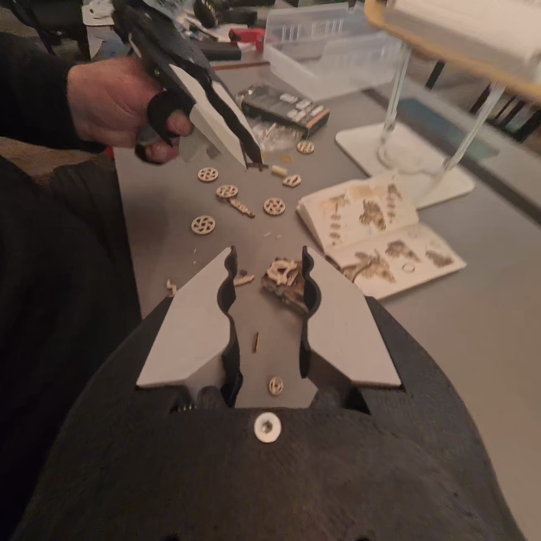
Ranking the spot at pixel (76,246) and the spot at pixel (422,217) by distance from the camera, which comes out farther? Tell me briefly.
Farther: the spot at pixel (422,217)

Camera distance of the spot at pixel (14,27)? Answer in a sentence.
It's 2240 mm away.

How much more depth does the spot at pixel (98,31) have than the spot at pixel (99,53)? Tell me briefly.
Around 90 mm, I think.

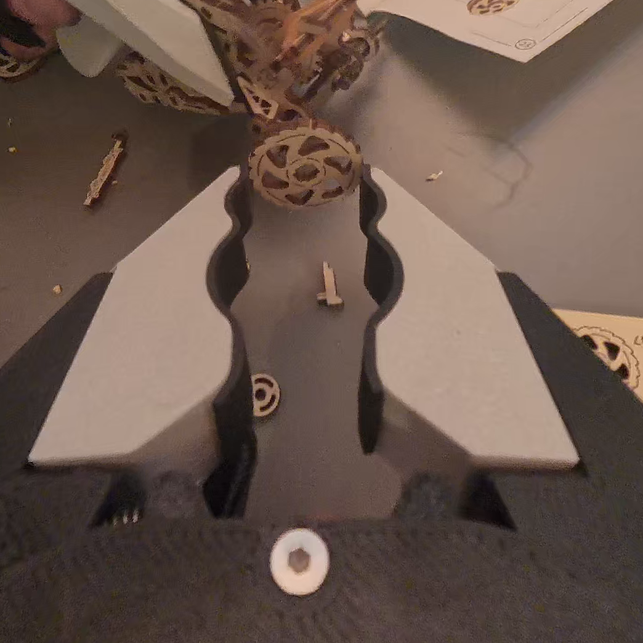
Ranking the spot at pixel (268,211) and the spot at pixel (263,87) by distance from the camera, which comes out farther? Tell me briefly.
Farther: the spot at pixel (268,211)

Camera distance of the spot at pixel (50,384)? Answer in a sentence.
It's 73 mm away.

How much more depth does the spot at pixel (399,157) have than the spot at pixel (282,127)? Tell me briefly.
Around 60 mm, I think.

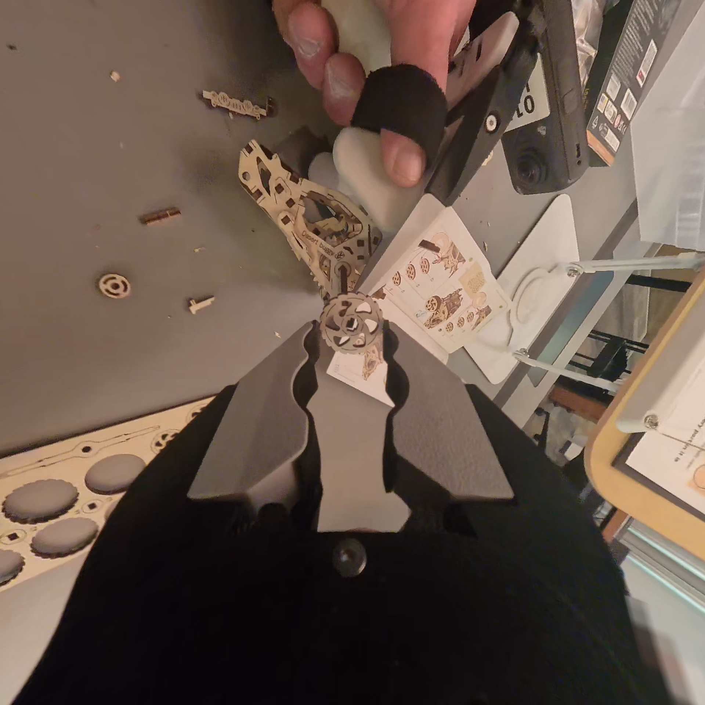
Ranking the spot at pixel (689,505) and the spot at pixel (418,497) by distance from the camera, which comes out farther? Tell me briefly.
Farther: the spot at pixel (689,505)

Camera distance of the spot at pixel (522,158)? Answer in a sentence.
It's 199 mm away.

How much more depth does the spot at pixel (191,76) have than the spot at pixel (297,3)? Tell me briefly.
Around 25 mm, I think.

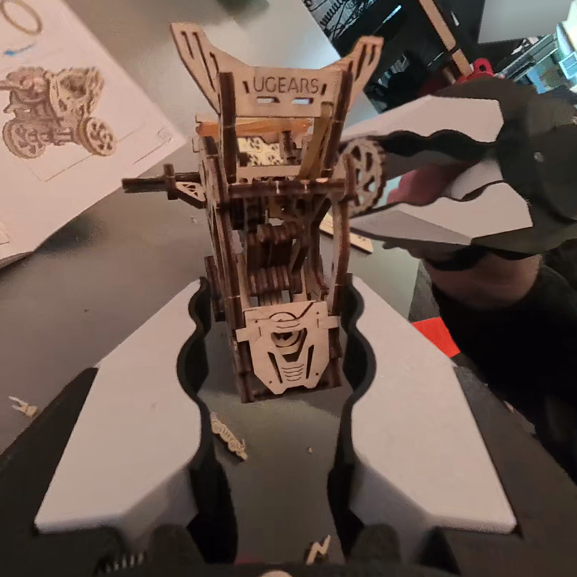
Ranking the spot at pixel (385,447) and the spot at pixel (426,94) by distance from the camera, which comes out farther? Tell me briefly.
Farther: the spot at pixel (426,94)

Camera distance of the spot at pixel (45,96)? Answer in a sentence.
It's 185 mm away.

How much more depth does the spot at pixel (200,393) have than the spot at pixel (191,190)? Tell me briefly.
Around 37 mm, I think.

